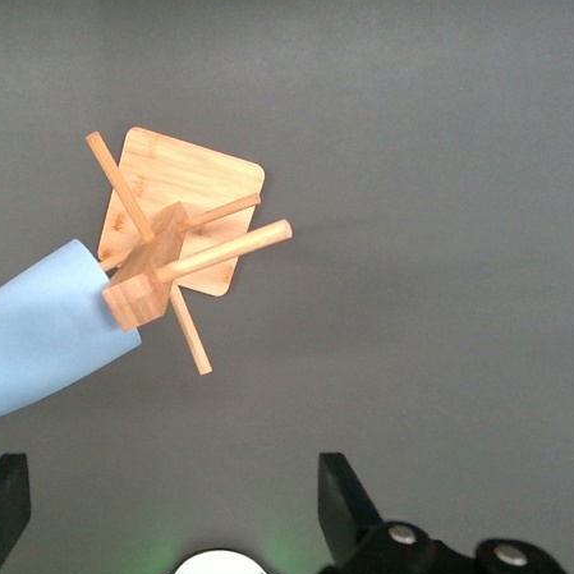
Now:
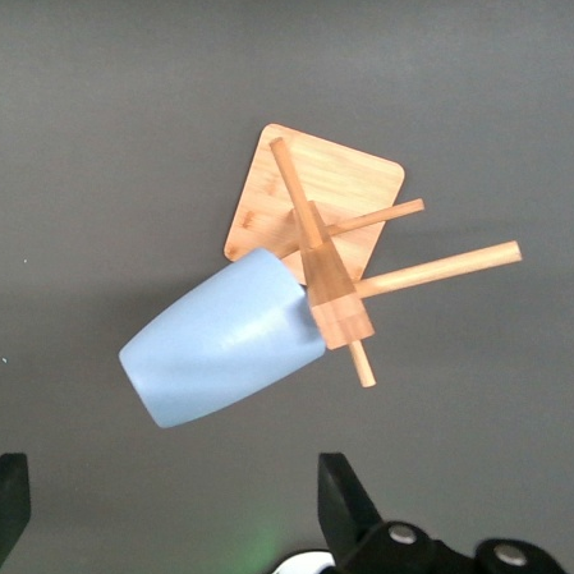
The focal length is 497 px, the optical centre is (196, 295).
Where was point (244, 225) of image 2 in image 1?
[116, 228]
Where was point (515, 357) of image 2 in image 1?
[380, 345]
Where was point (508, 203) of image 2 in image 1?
[361, 200]
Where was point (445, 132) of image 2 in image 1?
[299, 134]
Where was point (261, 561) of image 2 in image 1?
[160, 566]
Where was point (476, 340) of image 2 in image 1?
[344, 331]
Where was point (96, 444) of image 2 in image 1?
out of view
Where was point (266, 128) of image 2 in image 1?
[130, 131]
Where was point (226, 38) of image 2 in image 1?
[87, 44]
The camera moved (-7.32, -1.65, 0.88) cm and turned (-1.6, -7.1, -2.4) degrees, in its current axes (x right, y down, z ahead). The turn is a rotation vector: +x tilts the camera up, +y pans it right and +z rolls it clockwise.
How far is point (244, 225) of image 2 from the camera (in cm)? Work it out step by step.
Match in image 1: (116, 228)
Lens distortion: small
Without the rotation = (116, 228) rotated by (1.6, 7.1, 2.4) degrees = (181, 213)
Shift in x = 181 - 244 = -63 px
Pixels from centre = 181 - 196 = -15 px
Depth = (focal length * move right - pixels from centre * move ahead) / shift = (497 * (-7.32) - (-15) * 0.88) / (-63) = (-3638.04 - (-13.2)) / (-63) = -3624.84 / (-63) = 57.5 cm
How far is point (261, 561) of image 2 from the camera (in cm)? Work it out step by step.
Match in image 1: (160, 566)
Lens distortion: small
Without the rotation = (160, 566) rotated by (1.6, 7.1, 2.4) degrees = (211, 547)
Shift in x = 211 - 261 = -50 px
Pixels from centre = 211 - 196 = 15 px
Depth = (focal length * move right - pixels from centre * move ahead) / shift = (497 * (-7.32) - 15 * 0.88) / (-50) = (-3638.04 - 13.2) / (-50) = -3651.24 / (-50) = 73.0 cm
